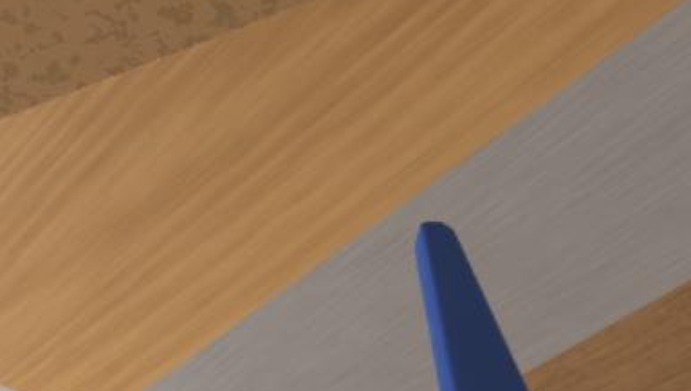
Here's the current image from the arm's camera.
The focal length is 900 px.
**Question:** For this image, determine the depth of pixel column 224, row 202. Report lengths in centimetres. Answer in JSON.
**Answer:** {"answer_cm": 33.9}

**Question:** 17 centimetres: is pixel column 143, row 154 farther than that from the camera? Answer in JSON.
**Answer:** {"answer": true}

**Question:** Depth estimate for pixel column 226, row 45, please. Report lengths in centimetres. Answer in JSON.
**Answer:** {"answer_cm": 28.5}

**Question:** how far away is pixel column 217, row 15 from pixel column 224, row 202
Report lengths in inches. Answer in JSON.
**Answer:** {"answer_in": 5.2}

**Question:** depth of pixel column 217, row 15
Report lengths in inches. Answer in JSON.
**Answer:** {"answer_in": 8.5}

